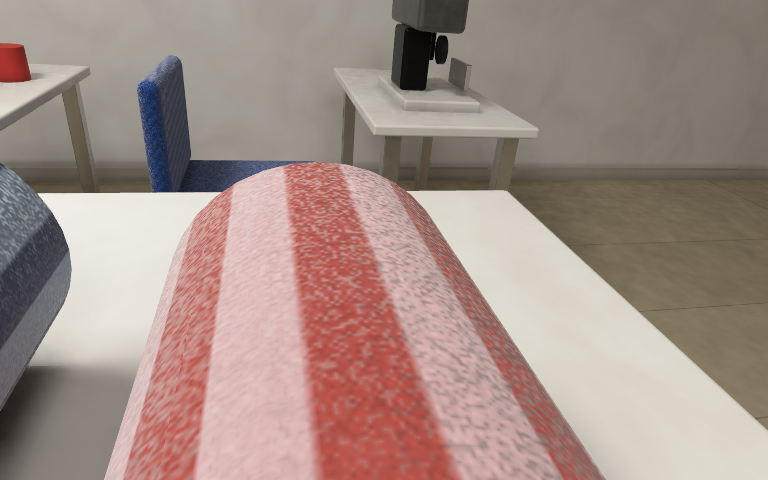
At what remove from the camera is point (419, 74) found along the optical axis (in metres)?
1.965

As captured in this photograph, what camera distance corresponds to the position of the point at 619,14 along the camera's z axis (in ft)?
10.468

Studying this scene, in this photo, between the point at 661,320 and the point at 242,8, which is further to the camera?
the point at 242,8

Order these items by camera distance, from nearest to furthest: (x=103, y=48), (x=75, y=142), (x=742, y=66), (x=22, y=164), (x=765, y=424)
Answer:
(x=765, y=424) → (x=75, y=142) → (x=103, y=48) → (x=22, y=164) → (x=742, y=66)

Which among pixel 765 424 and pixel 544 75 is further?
pixel 544 75

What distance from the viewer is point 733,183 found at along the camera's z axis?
3.870m

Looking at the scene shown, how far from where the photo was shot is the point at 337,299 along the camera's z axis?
0.808 feet

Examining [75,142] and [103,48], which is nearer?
[75,142]

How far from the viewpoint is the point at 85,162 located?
7.603 feet

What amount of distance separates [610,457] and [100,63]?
10.041ft

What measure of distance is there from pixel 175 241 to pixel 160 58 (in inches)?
92.86

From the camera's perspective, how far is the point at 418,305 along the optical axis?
0.253 m

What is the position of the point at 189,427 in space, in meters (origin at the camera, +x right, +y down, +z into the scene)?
(-0.077, 0.074, 0.200)

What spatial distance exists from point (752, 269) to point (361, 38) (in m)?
2.454

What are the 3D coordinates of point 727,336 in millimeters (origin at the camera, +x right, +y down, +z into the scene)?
(1405, 395, 2064)

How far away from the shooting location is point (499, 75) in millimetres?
3215

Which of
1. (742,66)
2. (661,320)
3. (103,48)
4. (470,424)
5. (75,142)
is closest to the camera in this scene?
(470,424)

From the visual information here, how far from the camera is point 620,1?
10.344 feet

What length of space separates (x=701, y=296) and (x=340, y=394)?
102.81 inches

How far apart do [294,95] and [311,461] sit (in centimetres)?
303.7

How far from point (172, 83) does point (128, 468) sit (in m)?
1.551

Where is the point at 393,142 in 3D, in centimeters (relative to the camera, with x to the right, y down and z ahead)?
(3.3, -33.5, 173.5)

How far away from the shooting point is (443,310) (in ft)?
0.844
